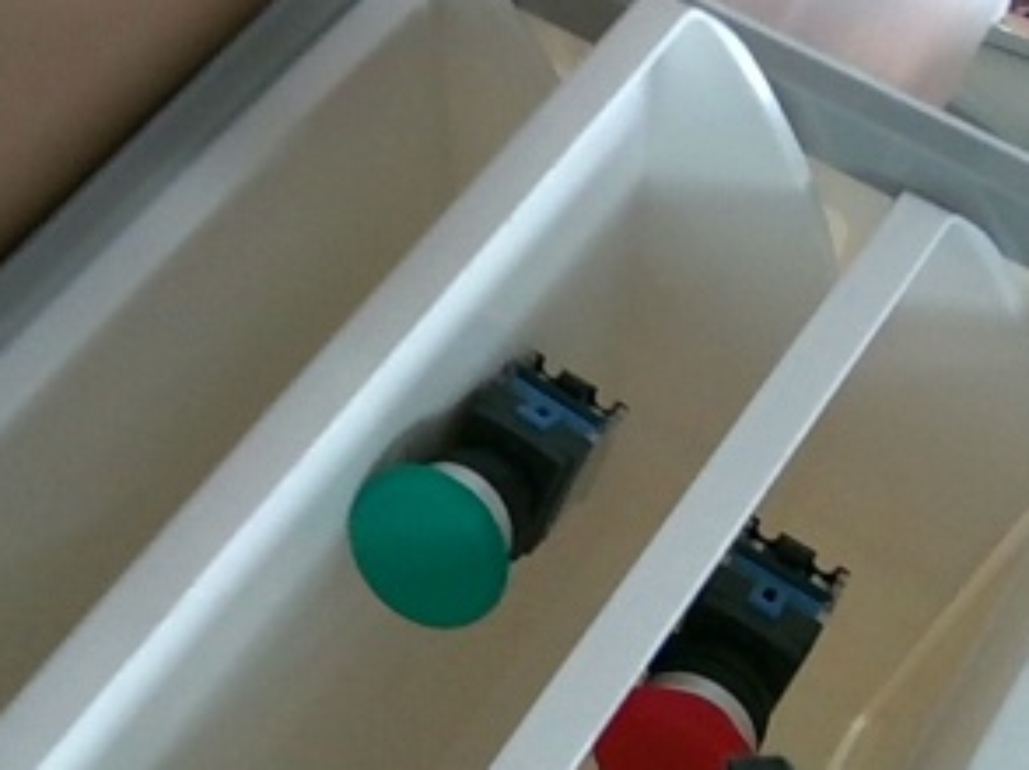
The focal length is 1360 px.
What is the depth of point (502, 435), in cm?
32.0
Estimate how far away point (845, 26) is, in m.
0.844
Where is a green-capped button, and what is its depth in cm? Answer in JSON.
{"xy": [435, 540], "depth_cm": 29.5}
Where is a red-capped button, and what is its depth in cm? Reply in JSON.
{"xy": [680, 757], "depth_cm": 28.2}
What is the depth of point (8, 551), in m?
0.276
